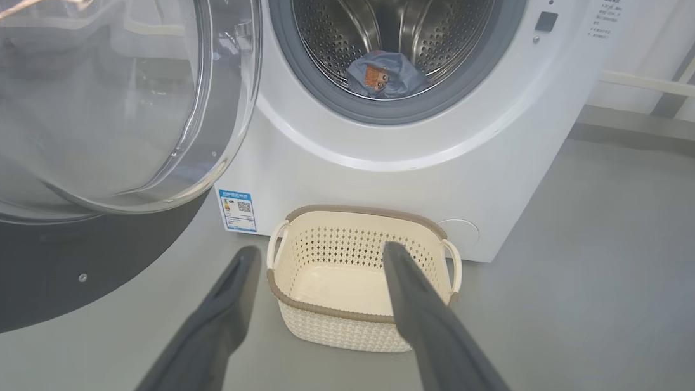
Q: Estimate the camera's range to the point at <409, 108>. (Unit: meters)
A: 0.461
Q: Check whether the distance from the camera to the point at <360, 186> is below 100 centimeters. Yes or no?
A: yes
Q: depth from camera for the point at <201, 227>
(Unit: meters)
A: 0.655
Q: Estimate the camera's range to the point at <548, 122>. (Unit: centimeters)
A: 42.8
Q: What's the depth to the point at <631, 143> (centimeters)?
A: 102.7
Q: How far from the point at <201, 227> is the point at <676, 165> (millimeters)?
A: 1384
